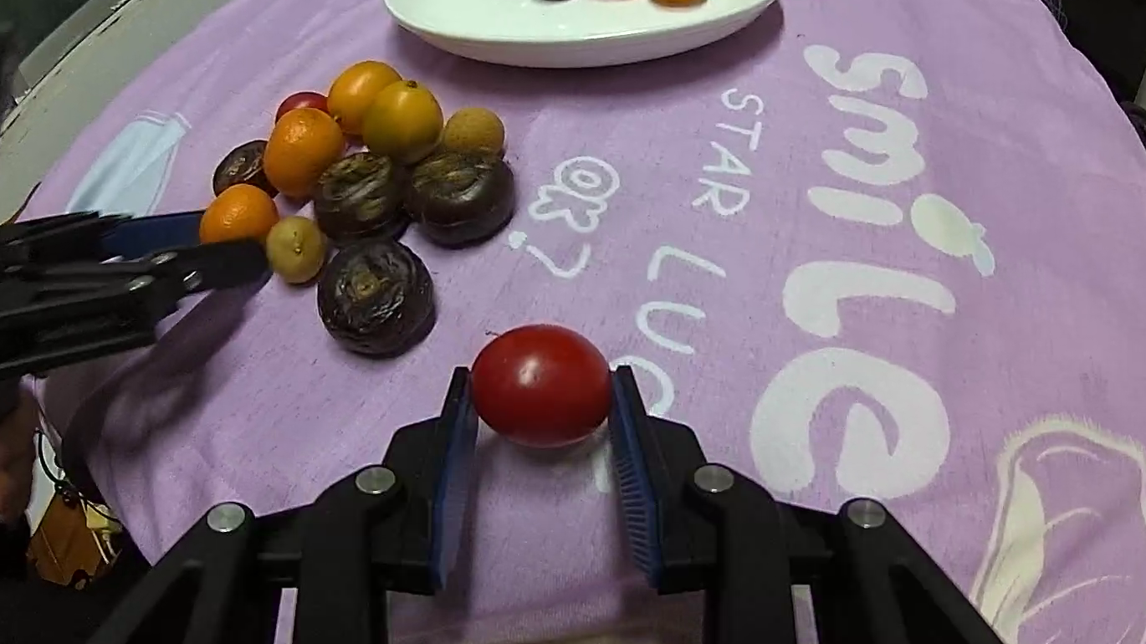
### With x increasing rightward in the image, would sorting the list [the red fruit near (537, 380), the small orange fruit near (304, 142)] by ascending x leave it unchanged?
No.

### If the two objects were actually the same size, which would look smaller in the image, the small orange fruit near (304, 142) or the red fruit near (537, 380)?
The small orange fruit.

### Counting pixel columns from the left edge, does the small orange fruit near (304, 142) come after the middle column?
No.

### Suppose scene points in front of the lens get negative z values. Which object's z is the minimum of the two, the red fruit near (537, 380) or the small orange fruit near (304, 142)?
The small orange fruit.

